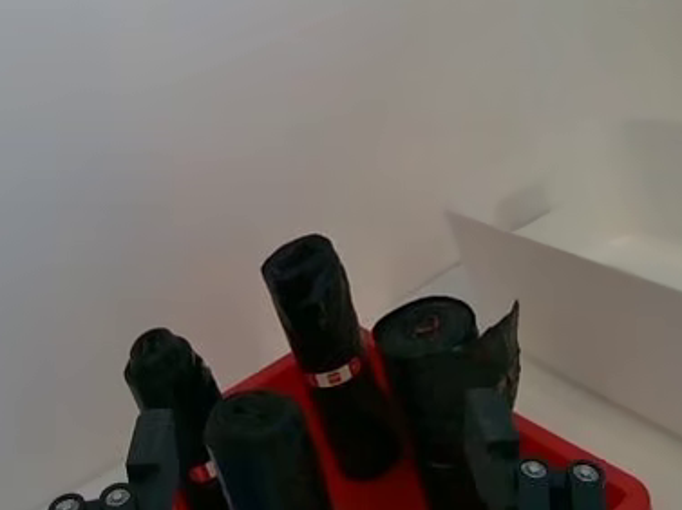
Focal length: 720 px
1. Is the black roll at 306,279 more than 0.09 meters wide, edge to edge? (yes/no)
no
